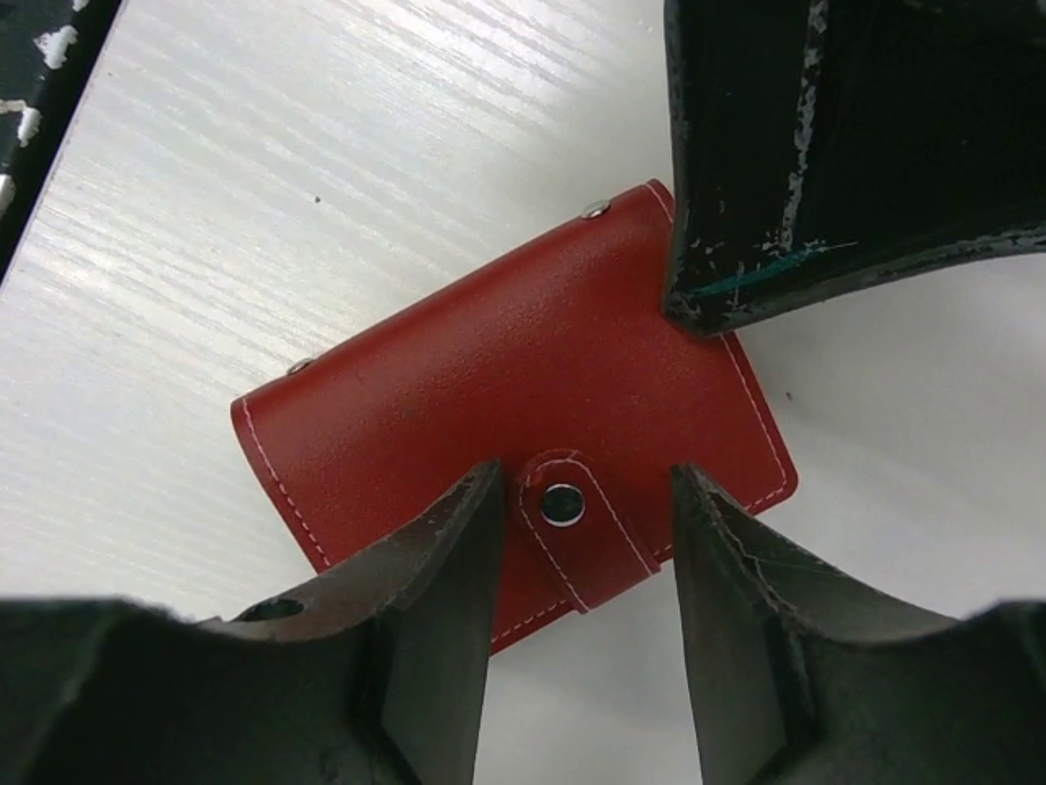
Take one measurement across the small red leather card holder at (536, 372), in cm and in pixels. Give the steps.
Real size ≈ 9.8 cm
Opposite edges: (312, 560), (723, 337)
Size in pixels = √((723 − 312)² + (560 − 337)²) = 468 px
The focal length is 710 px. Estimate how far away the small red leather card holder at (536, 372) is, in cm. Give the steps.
Depth = focal length × real size / size in pixels = 710 × 9.8 / 468 = 14.9 cm
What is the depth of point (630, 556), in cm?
15.7
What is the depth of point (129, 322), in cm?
15.3
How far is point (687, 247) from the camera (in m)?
0.131
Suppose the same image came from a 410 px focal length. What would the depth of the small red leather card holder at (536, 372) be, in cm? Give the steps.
Depth = focal length × real size / size in pixels = 410 × 9.8 / 468 = 8.6 cm
